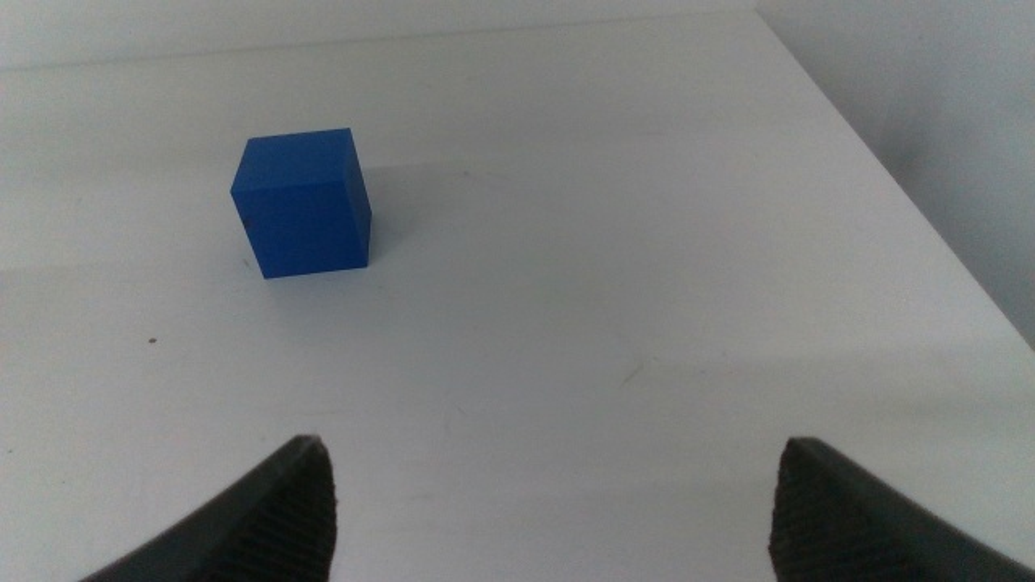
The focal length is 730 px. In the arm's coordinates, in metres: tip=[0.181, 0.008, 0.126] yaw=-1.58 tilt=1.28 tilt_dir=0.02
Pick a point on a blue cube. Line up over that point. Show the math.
Blue cube: pixel (296, 191)
Where the gripper would land: below the image
Error right in the image ≈ -0.115 m
Error up in the image ≈ 0.221 m
Image right, in the arm's axes = (cos(yaw), sin(yaw)) = (cos(-1.58), sin(-1.58)) = (-0.009, -1.000)
Image up, in the arm's axes = (-sin(yaw), cos(yaw)) = (1.000, -0.009)
Move = error right × image right + error up × image up = -0.115 × (-0.009, -1.000) + 0.221 × (1.000, -0.009) = (0.222, 0.113) m
Target = tip + move = (0.181, 0.008) + (0.222, 0.113) = (0.403, 0.121) m
Distance to move = √(0.222² + 0.113²) = 0.249 m
Lined up already (within 0.02 m)? 0.249 ≥ 0.02, so no
